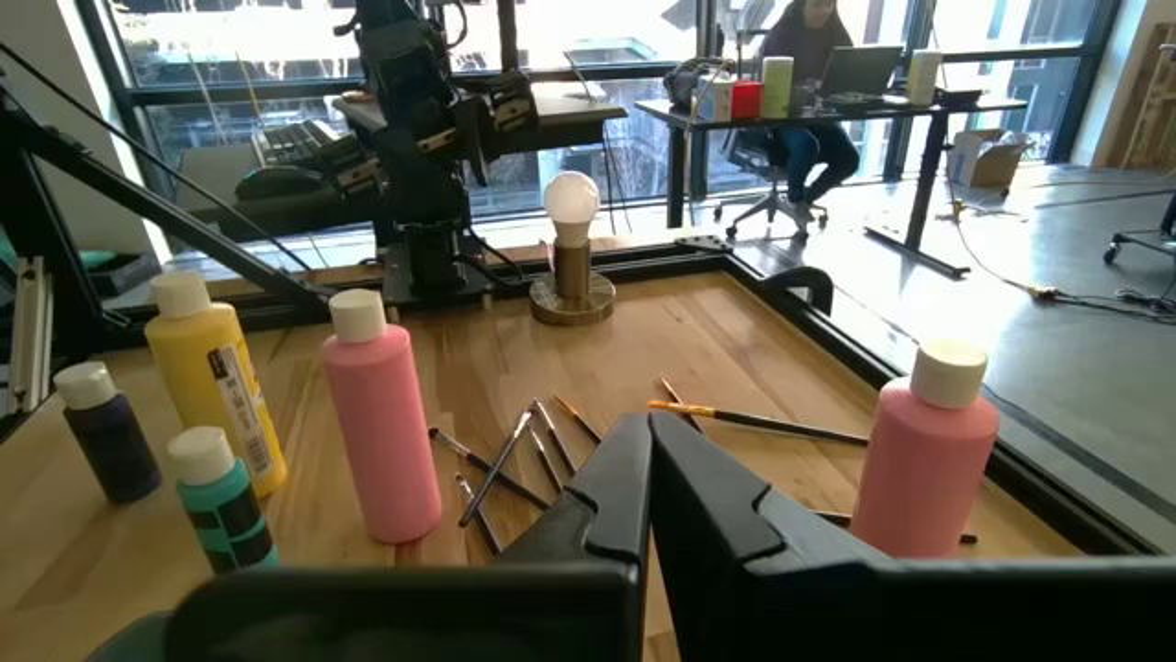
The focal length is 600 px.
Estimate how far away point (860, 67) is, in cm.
252.8
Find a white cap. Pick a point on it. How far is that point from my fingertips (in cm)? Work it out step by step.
Where the fingertips would meet: pixel (658, 432), depth ≈ 10.9 cm
White cap: pixel (949, 361), depth ≈ 24.9 cm
Ahead = object depth - fingertip depth = 24.9 - 10.9 = 14.0 cm
Right of the fingertips ≈ 13.6 cm
Down from the fingertips ≈ -0.6 cm
Distance = √(ahead² + right² + down²) = √(14.0² + 13.6² + (-0.6)²) = 19.5 cm
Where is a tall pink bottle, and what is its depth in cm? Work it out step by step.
Pixel: (370, 365)
Edge pixels: (341, 423), (422, 407)
Size in pixels = √((422 - 341)² + (423 - 407)²) = 83 px
Physical size ≈ 4.6 cm
Distance from the camera = focal length · physical size / size in pixels = 600 · 4.6 / 83 = 33.3 cm
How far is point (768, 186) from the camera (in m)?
3.867
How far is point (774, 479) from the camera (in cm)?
42.7
